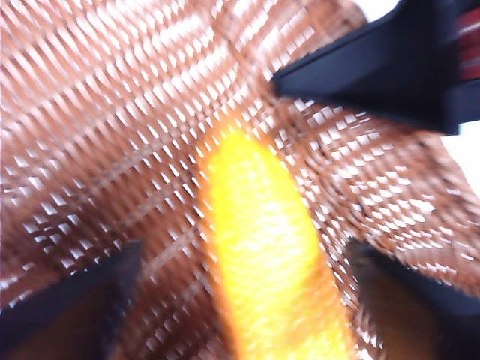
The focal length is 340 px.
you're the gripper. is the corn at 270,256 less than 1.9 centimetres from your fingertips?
no
